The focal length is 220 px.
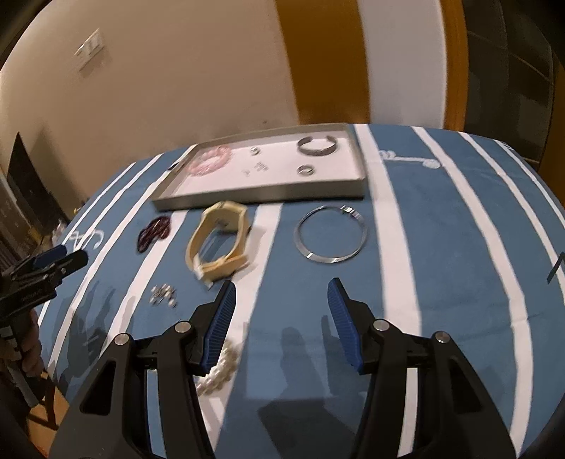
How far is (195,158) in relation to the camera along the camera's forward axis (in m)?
0.40

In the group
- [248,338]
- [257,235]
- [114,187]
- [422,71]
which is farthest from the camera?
[114,187]

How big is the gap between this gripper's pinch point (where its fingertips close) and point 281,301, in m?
0.05

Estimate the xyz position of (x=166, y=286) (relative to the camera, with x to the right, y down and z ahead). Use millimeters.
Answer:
(-121, 59, 199)

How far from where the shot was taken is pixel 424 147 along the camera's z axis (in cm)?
30.7

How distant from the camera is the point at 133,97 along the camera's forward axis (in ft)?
1.45

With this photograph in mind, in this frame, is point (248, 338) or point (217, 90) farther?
point (217, 90)

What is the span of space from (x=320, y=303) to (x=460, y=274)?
0.440ft

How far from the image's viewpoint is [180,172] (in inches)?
14.05

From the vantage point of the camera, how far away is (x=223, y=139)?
39.9 cm

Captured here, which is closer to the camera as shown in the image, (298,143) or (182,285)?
(182,285)

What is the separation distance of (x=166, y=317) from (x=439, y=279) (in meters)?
0.25

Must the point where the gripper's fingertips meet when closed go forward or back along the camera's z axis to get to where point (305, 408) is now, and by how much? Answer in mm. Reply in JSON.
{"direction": "back", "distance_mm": 22}

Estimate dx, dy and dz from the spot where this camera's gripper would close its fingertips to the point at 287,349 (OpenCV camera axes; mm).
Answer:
(3, 51, 12)

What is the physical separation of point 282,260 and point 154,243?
0.584 feet

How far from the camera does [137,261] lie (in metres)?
0.24

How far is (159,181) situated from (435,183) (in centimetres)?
48.3

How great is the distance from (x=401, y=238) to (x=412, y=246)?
0.01 m

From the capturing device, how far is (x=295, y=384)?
4.79 inches

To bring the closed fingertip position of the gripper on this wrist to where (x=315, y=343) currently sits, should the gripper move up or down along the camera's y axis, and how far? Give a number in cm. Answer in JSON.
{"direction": "down", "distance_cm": 4.6}

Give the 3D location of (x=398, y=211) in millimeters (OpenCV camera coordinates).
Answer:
(127, -20, 215)

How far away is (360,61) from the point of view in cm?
32.4

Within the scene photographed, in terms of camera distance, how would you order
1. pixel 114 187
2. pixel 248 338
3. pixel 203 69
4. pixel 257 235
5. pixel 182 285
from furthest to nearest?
pixel 114 187, pixel 203 69, pixel 257 235, pixel 182 285, pixel 248 338

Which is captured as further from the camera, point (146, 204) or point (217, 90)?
point (217, 90)

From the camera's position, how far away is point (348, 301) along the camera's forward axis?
0.305ft

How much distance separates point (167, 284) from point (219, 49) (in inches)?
19.23

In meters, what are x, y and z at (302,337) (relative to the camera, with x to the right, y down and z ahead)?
(0.015, 0.079, 0.146)
